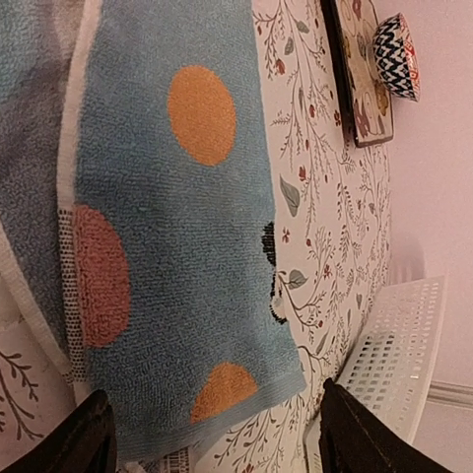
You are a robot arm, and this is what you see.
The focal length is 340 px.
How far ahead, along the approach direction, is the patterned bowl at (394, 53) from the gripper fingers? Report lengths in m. 0.293m
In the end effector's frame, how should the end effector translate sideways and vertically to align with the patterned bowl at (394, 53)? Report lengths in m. 0.202m right, 0.142m up
